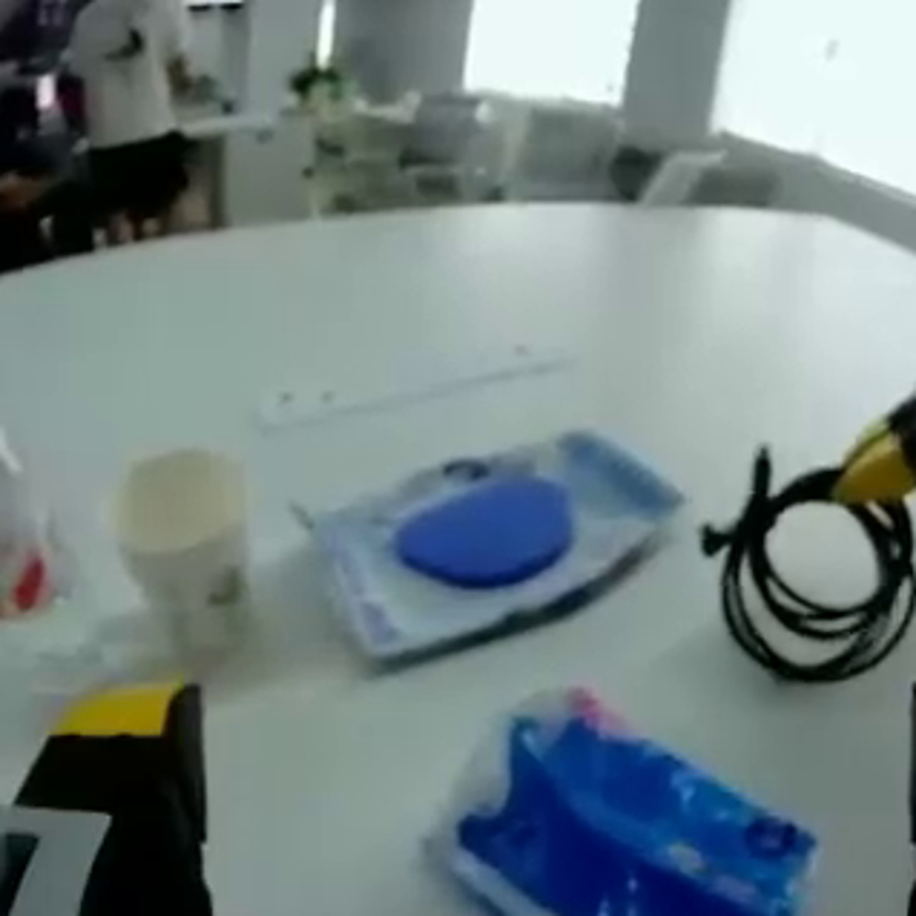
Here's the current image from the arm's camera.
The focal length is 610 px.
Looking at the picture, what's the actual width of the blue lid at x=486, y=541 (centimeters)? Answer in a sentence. To fit around the blue lid at x=486, y=541, the fingers should spread 10.0 cm.
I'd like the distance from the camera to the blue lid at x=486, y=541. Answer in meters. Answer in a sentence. The estimated depth of the blue lid at x=486, y=541 from the camera is 0.333 m.
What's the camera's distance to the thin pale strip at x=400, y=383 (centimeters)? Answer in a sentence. The depth of the thin pale strip at x=400, y=383 is 49.1 cm.
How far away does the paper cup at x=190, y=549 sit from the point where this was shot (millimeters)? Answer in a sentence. The range from the camera to the paper cup at x=190, y=549 is 208 mm.
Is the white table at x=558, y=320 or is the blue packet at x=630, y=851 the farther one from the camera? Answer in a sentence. Out of the white table at x=558, y=320 and the blue packet at x=630, y=851, the one further from the camera is the white table.
